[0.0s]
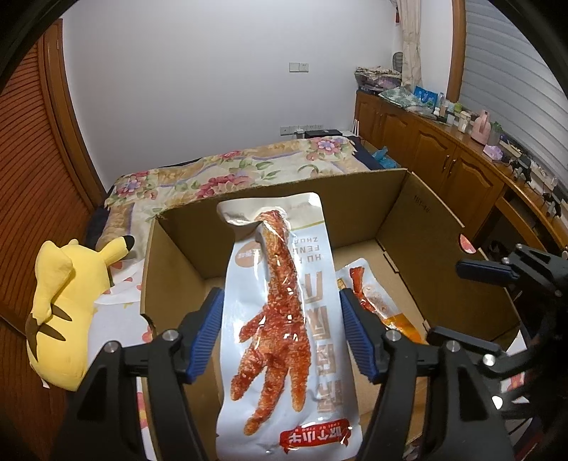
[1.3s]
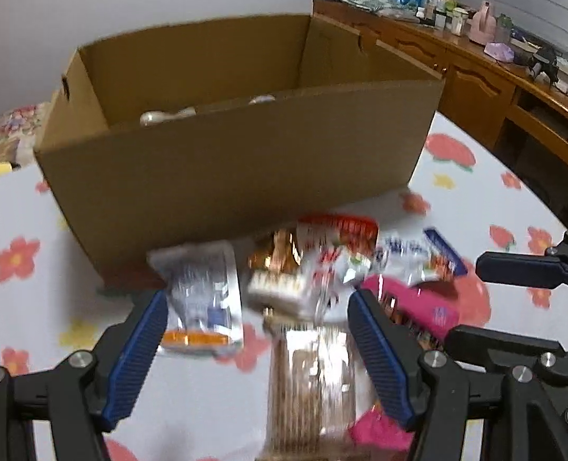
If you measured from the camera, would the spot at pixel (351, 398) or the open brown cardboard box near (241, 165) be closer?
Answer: the spot at pixel (351, 398)
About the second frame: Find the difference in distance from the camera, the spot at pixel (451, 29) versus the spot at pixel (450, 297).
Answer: around 42.4 inches
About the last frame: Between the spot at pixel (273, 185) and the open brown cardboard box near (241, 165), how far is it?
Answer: around 1.4 inches
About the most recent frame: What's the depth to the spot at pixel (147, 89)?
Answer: around 13.5 inches
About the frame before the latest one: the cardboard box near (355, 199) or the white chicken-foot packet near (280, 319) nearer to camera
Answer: the white chicken-foot packet
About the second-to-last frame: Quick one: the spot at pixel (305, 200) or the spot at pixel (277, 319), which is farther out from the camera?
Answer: the spot at pixel (305, 200)
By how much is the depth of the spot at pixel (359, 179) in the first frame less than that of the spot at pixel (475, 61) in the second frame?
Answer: 32.6 inches
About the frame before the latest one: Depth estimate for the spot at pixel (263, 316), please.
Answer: around 4.2 inches
